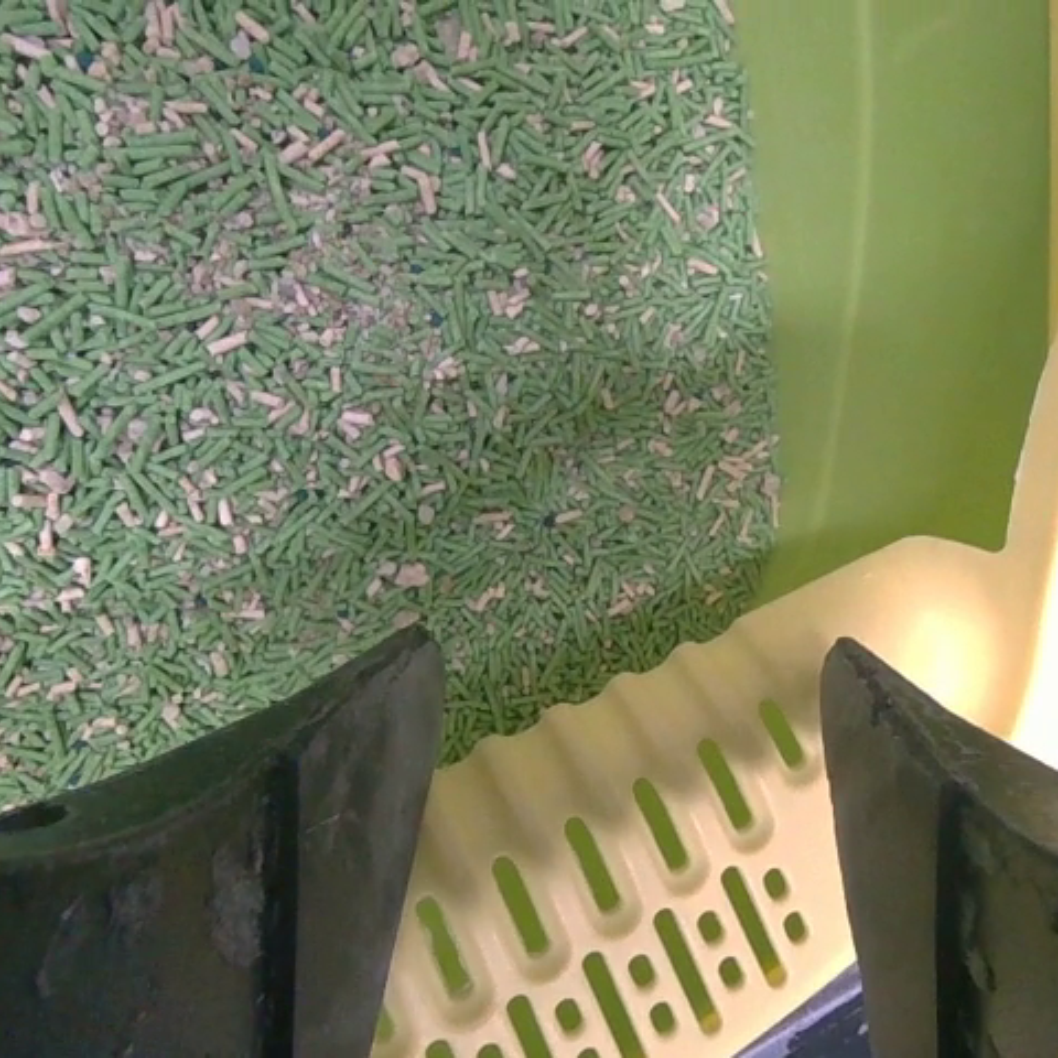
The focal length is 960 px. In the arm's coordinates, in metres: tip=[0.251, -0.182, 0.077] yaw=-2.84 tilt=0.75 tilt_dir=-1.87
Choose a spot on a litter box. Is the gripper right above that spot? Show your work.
Litter box: pixel (605, 935)
Going straight down, the gripper lands at: (508, 544)
Error right in the picture ≈ -0.011 m (measured in the arm's xy plane; from this camera angle, the point appears right of the landing spot)
Error up in the picture ≈ -0.039 m
Picture right, in the arm's axes = (cos(yaw), sin(yaw)) = (cos(-2.84), sin(-2.84)) = (-0.955, -0.297)
Picture up, in the arm's axes = (-sin(yaw), cos(yaw)) = (0.297, -0.955)
Move = error right · picture right + error up · picture up = -0.011 · (-0.955, -0.297) + (-0.039) · (0.297, -0.955) = (-0.001, 0.041) m
New position = tip + move = (0.251, -0.182) + (-0.001, 0.041) = (0.250, -0.141) m
Distance to move = √((-0.001)² + 0.041²) = 0.041 m
Lined up (within 0.02 m)? 0.041 ≥ 0.02, so no
